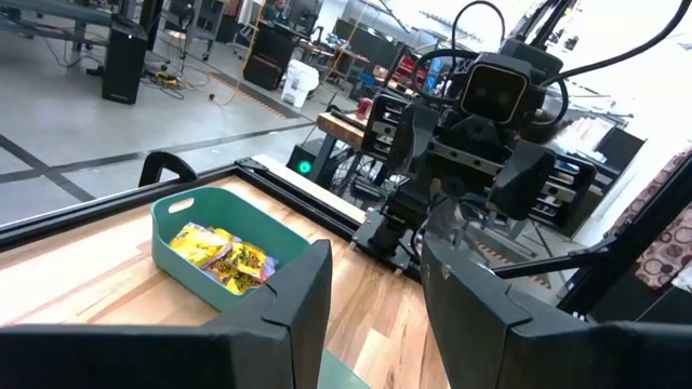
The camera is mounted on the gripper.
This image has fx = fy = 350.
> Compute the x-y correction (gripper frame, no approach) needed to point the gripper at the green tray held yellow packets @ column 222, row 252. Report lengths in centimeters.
Left: 18.6 cm and down: 18.2 cm.
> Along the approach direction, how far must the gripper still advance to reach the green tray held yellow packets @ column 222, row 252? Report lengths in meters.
Roughly 0.333 m.
